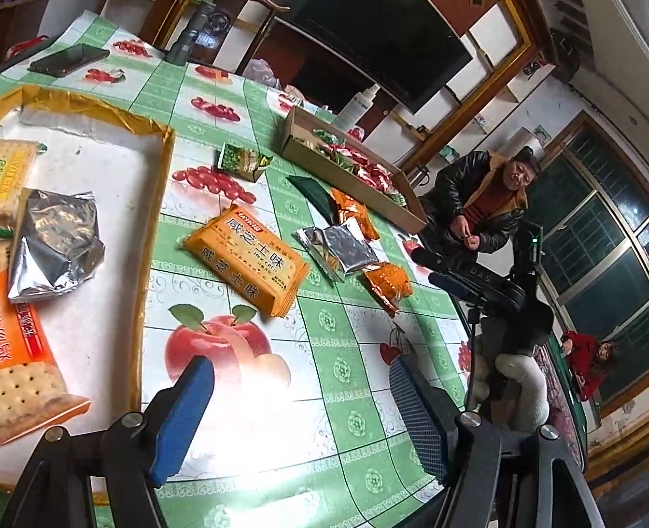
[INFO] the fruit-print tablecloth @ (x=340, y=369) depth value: 9.6 inches.
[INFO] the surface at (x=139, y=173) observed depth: 8.8 inches.
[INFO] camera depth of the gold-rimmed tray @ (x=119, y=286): 6.2 inches.
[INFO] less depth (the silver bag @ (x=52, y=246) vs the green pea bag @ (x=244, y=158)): The silver bag.
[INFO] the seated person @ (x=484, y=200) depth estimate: 61.4 inches.
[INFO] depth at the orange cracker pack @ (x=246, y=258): 9.0 inches.
